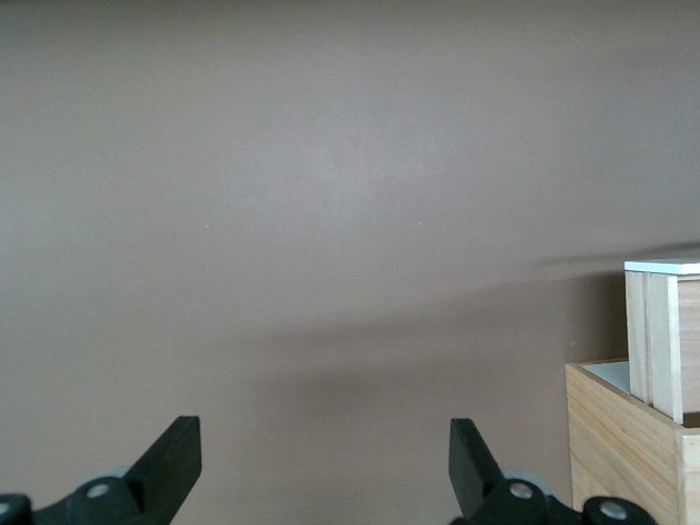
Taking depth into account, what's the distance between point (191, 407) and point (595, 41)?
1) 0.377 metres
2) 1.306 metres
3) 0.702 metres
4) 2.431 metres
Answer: 3
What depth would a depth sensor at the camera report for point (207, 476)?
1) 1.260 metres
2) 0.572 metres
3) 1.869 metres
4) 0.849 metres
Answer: 2
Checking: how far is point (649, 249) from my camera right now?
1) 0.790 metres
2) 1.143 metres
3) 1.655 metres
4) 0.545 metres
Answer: 4
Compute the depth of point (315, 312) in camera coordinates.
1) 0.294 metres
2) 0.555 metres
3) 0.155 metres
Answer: 2
